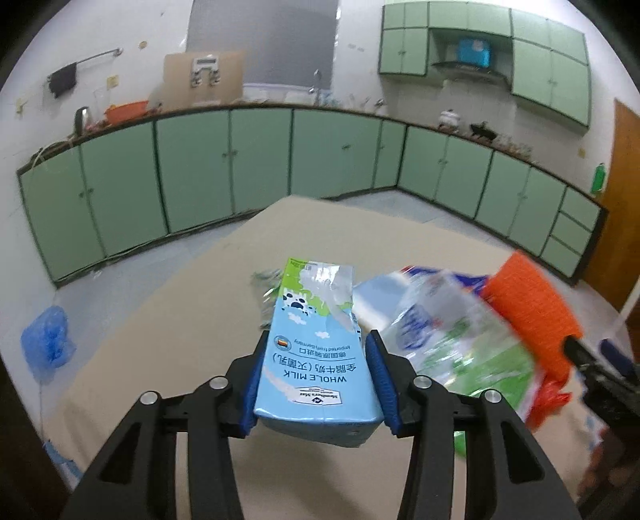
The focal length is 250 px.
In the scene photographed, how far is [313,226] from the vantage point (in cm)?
40.8

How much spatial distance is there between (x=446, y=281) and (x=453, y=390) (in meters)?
0.09

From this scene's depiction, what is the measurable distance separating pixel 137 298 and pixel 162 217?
0.52 m

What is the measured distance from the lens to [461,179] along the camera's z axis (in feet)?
5.90

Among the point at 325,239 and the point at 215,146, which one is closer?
the point at 325,239

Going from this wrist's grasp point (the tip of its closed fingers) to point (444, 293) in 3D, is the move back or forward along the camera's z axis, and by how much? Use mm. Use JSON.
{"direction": "forward", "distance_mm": 59}

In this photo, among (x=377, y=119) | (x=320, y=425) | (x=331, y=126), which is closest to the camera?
(x=320, y=425)

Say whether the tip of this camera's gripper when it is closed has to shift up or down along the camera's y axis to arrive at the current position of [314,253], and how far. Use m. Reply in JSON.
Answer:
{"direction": "up", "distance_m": 0.060}

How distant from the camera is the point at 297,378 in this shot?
0.09m

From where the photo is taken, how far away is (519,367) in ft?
0.48

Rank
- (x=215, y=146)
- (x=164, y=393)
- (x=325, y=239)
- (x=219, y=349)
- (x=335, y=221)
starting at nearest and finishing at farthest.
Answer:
1. (x=164, y=393)
2. (x=219, y=349)
3. (x=325, y=239)
4. (x=335, y=221)
5. (x=215, y=146)

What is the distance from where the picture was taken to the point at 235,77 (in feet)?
3.64

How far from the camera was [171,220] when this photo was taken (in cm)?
120.0

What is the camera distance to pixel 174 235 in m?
1.25

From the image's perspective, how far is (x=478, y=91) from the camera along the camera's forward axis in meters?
1.59

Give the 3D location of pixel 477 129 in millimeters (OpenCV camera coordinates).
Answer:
(1423, -1299, 1599)

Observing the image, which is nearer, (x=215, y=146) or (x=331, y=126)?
(x=215, y=146)

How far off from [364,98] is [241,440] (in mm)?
2817

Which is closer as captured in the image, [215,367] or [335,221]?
[215,367]

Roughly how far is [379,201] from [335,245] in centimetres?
183.2

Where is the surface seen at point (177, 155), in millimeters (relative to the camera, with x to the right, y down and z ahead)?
(-755, -622, 1031)

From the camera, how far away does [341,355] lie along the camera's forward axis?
4.06 inches

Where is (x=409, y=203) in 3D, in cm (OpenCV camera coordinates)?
(83.3, -64.6, 211.5)

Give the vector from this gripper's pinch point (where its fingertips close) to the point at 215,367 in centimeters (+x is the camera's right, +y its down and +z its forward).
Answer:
(-8.8, 4.5, 5.1)

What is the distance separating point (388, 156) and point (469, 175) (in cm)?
77.9

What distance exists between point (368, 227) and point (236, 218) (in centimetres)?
125.7

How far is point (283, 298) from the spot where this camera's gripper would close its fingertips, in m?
0.03
